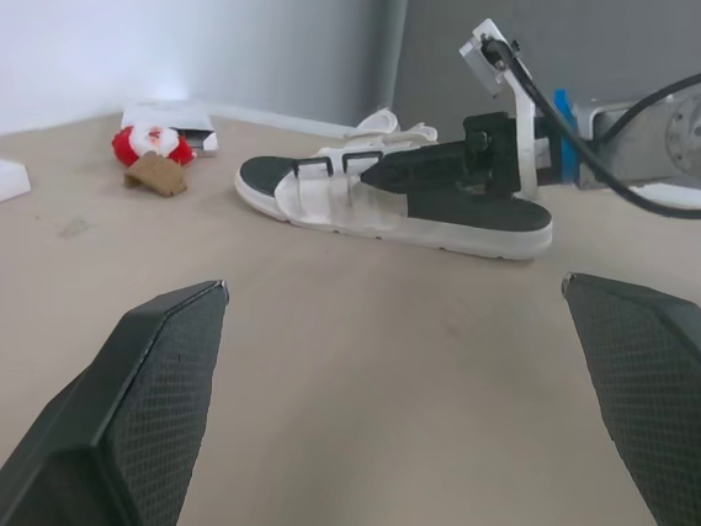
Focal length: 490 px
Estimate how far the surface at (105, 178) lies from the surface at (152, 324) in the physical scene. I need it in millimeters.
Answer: 435
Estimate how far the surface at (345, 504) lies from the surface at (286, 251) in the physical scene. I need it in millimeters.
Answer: 201
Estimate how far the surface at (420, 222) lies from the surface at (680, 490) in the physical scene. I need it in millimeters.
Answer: 297
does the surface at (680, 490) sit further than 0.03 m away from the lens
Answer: Yes.
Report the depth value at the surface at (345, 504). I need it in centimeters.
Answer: 17.1
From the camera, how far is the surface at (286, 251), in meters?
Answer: 0.343
